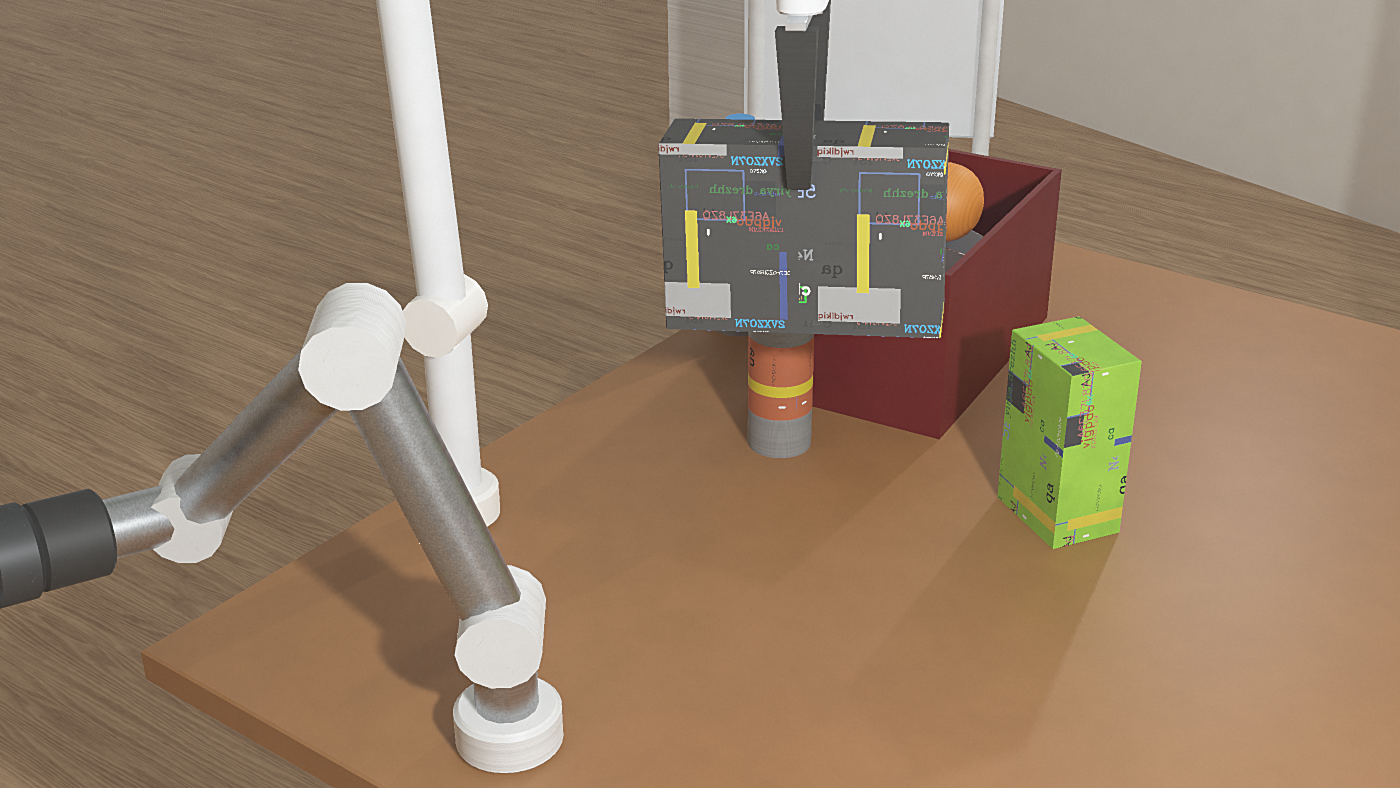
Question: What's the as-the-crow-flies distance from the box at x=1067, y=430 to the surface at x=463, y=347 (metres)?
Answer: 0.50 m

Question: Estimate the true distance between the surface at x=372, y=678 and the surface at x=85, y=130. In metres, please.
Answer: 3.67 m

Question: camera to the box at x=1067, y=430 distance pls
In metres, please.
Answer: 1.42 m

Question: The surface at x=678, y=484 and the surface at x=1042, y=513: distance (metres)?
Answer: 0.33 m

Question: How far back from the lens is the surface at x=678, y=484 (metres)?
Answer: 1.57 m

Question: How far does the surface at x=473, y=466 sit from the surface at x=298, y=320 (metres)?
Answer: 2.20 m

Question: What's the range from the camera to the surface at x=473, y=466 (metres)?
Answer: 1.49 m

